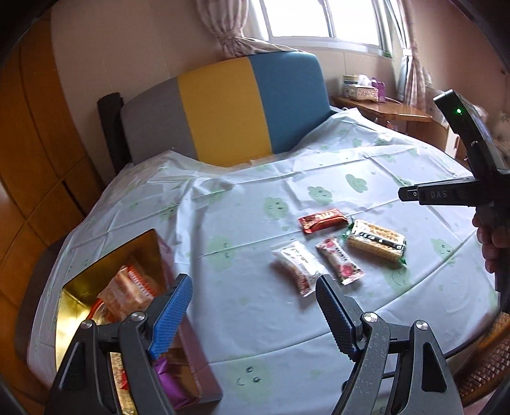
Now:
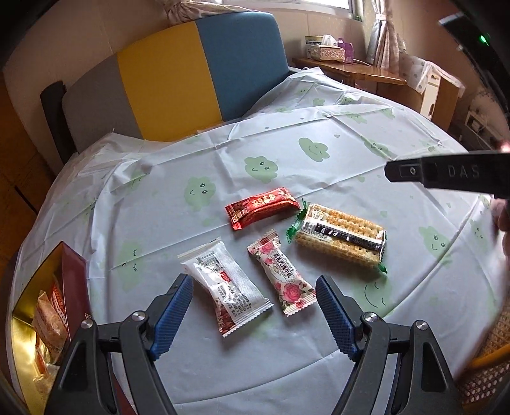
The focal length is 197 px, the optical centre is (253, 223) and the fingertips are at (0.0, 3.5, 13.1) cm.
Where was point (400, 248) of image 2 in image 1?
[416, 251]
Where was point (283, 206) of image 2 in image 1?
[338, 220]
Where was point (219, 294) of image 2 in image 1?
[302, 269]
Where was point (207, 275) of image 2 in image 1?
[293, 258]
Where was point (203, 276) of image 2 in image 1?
[289, 259]
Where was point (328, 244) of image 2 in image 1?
[368, 243]
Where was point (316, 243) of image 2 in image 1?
[361, 243]
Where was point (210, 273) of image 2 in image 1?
[294, 258]
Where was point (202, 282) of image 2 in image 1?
[289, 262]
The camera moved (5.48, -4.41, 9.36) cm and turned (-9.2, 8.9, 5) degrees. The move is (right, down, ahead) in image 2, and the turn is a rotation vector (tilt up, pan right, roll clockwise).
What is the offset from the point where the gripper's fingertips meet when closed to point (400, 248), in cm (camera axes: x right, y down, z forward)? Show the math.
Same point in image 1: (416, 251)
Lens distortion: significant, but it mostly cancels in the depth
With the camera's turn undone = (416, 251) rotated by (9.2, -8.9, -5) degrees = (370, 206)
Disparity in y = 206 - 248 = -42 px
Pixels from centre = 206 - 223 = -17 px
Depth = (focal length × move down - pixels from centre × move ahead) / disparity = (197 × (-4.41) - (-17) × 9.36) / (-42) = (-868.77 - (-159.12)) / (-42) = -709.65 / (-42) = 16.9 cm
Right of the camera ≈ 16.0 cm
Down from the camera ≈ 2.8 cm
Offset = (right, down, depth) - fingertips = (16.0, 2.8, 16.9) - (0.0, 3.5, 13.1) = (16.0, -0.7, 3.8) cm
Would closing now pinch that exact spot? no
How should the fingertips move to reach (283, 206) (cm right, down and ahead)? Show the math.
Same point in image 1: (338, 220)
Lens distortion: small
With the camera's turn undone = (338, 220) rotated by (9.2, -8.9, -5) degrees = (303, 183)
Disparity in y = 183 - 206 = -23 px
Pixels from centre = 183 - 223 = -40 px
Depth = (focal length × move down - pixels from centre × move ahead) / disparity = (197 × (-4.41) - (-40) × 9.36) / (-23) = (-868.77 - (-374.4)) / (-23) = -494.37 / (-23) = 21.5 cm
Right of the camera = (x - centre x) × depth / focal length = (283 - 253) × 21.5 / 197 = 3.3 cm
Down from the camera = (y - centre y) × depth / focal length = (206 - 223) × 21.5 / 197 = -1.9 cm
Offset = (right, down, depth) - fingertips = (3.3, -1.9, 21.5) - (0.0, 3.5, 13.1) = (3.3, -5.4, 8.4) cm
Would closing now pinch that exact spot? no
